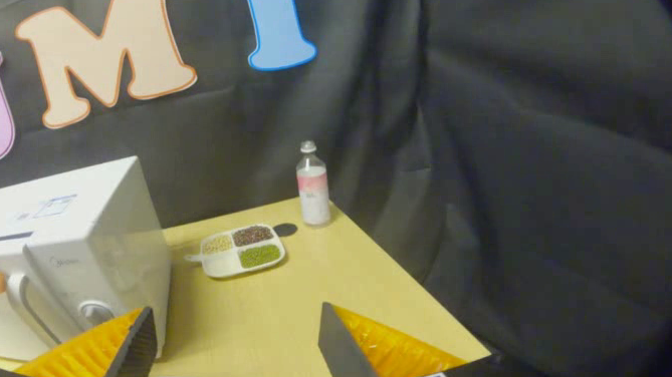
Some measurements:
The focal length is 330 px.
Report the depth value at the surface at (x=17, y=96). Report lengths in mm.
425
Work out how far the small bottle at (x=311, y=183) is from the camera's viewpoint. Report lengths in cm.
63.2
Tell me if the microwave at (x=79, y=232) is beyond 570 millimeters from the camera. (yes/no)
No
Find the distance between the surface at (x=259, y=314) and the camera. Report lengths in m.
0.443
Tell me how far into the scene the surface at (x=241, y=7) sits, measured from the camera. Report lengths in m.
0.575
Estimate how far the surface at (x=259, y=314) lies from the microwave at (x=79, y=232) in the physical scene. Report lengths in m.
0.298
